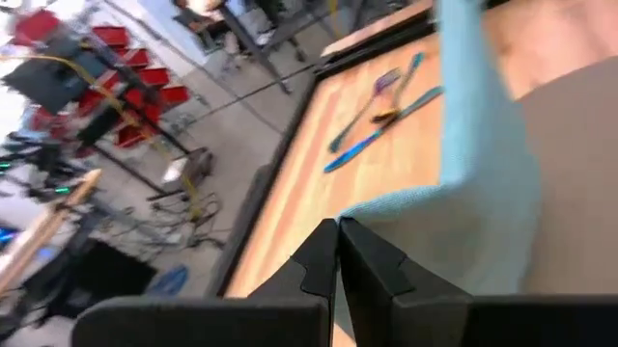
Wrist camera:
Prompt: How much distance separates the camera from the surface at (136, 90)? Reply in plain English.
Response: Approximately 2.86m.

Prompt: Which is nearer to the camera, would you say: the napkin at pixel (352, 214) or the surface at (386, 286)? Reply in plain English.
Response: The surface at (386, 286) sits closer.

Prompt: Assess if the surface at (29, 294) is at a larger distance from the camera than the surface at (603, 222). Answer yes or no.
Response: Yes

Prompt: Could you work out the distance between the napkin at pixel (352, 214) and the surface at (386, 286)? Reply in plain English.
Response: Just about 0.05m.

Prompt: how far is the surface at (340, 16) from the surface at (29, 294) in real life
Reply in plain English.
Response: About 3.21m apart.

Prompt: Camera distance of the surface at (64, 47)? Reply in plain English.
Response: Around 2.29m.

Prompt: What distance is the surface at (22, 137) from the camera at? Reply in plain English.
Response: I'd estimate 2.18m.

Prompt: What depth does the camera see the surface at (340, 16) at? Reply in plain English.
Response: It's about 2.95m away.

